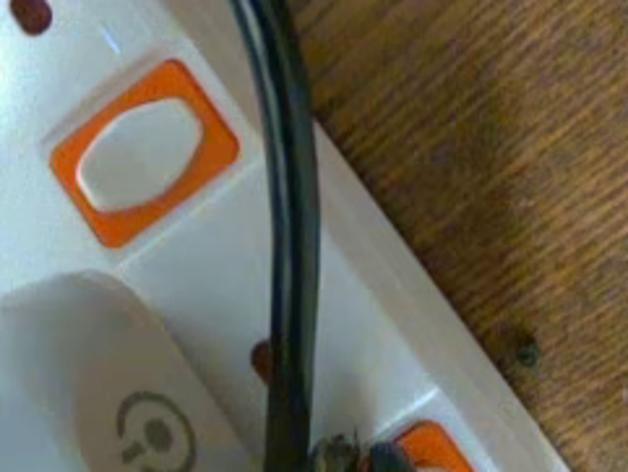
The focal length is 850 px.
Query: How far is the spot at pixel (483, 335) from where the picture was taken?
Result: Around 4.8 in
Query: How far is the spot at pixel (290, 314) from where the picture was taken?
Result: Around 3.8 in
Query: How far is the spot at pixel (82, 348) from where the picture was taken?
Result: Around 3.5 in
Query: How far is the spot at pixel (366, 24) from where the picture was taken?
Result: Around 4.7 in
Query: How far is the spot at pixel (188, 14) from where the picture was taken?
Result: Around 4.4 in
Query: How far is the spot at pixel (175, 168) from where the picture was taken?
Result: Around 4.3 in
